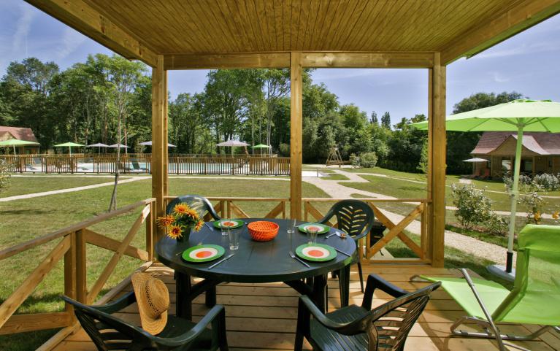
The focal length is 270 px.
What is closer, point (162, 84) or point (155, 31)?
point (155, 31)

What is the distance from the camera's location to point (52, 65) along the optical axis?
615 centimetres

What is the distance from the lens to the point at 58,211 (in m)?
6.31

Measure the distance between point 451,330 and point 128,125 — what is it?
20340 millimetres

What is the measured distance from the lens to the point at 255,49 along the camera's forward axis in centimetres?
299

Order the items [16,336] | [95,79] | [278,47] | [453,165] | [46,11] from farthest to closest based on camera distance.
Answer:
[453,165], [95,79], [278,47], [16,336], [46,11]

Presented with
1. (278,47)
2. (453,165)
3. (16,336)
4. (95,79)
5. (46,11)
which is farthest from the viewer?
(453,165)

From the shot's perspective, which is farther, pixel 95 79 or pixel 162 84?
pixel 95 79

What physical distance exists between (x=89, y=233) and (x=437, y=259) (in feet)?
11.4

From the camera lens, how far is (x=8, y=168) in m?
5.69

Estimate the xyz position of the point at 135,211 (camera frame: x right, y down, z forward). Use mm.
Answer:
(-3641, 901, 6805)

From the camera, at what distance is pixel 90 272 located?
11.4ft

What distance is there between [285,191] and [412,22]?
7.41 m

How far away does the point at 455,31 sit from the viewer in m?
2.52

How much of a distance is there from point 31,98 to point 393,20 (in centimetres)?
635

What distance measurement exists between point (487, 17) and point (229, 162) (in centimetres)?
1277

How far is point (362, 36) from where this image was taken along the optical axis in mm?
2639

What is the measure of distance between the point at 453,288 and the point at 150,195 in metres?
8.20

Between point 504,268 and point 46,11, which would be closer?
point 46,11

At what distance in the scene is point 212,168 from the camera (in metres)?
14.2

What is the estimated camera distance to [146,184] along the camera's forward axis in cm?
1056

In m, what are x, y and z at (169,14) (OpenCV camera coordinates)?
(-0.91, -1.33, 2.23)

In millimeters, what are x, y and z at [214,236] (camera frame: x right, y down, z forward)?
(-497, 459, 2045)
